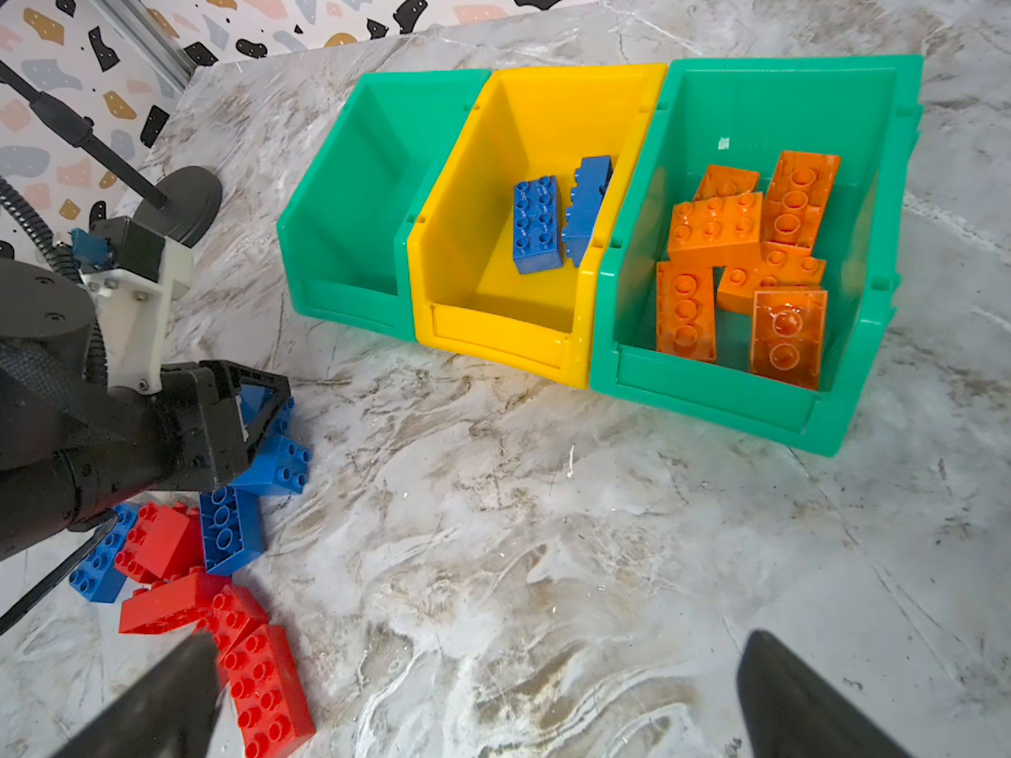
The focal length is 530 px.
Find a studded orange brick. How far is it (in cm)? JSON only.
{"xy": [798, 195], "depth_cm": 30.7}
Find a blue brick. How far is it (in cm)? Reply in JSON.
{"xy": [230, 510], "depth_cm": 37.0}
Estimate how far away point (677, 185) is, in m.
0.340
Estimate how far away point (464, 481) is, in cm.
33.7
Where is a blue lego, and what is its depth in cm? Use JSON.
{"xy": [535, 198], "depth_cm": 38.3}
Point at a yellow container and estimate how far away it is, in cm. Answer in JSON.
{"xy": [550, 116], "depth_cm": 37.2}
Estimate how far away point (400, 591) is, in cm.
32.2
